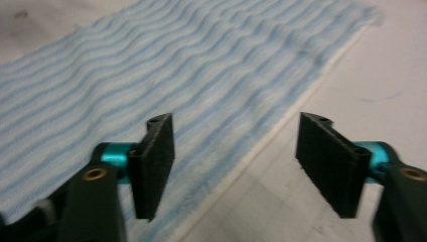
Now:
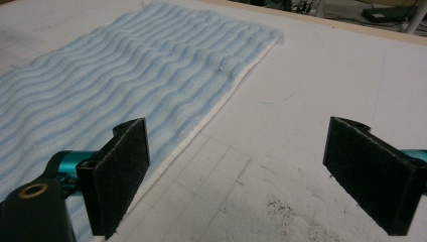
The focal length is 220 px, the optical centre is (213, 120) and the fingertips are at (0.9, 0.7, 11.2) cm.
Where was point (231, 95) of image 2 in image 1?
[320, 85]
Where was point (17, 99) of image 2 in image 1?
[83, 63]
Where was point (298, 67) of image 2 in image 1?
[405, 57]
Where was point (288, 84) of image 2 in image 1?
[393, 79]
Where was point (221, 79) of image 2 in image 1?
[307, 63]
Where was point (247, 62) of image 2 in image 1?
[338, 45]
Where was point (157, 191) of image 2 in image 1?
[237, 191]
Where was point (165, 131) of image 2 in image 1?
[244, 120]
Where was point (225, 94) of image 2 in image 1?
[312, 82]
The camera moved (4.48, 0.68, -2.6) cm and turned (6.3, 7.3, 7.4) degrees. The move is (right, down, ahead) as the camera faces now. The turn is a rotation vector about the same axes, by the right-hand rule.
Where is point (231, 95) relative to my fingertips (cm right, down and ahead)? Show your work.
Match in image 1: (320, 85)
Lens distortion: small
Corrected for the turn = (320, 85) rotated by (-6.3, -7.3, -7.4) degrees = (283, 100)
Parallax in x = 283 - 231 = 52 px
Pixels from centre = 283 - 213 = 70 px
Depth = (focal length * move right - pixels from centre * move ahead) / parallax = (220 * 4.48 - 70 * (-2.6)) / 52 = (985.6 - (-182)) / 52 = 1167.6 / 52 = 22.5 cm
Right of the camera = (x - centre x) * depth / focal length = (231 - 213) * 22.5 / 220 = 1.8 cm
Down from the camera = (y - centre y) * depth / focal length = (95 - 120) * 22.5 / 220 = -2.6 cm
Offset = (right, down, depth) - fingertips = (1.8, -2.6, 22.5) - (0.9, 0.7, 11.2) = (0.9, -3.3, 11.3) cm
Would the fingertips close on that exact spot? no
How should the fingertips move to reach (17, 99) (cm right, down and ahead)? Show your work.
Match in image 1: (83, 63)
Lens distortion: small
Corrected for the turn = (83, 63) rotated by (-6.3, -7.3, -7.4) degrees = (40, 104)
Parallax in x = 40 - 17 = 23 px
Pixels from centre = 40 - 213 = -173 px
Depth = (focal length * move right - pixels from centre * move ahead) / parallax = (220 * 4.48 - (-173) * (-2.6)) / 23 = (985.6 - 449.8) / 23 = 535.8 / 23 = 23.3 cm
Right of the camera ≈ -21.0 cm
Down from the camera ≈ -2.3 cm
Offset = (right, down, depth) - fingertips = (-21.0, -2.3, 23.3) - (0.9, 0.7, 11.2) = (-21.9, -3.0, 12.1) cm
Would the fingertips close on that exact spot? no
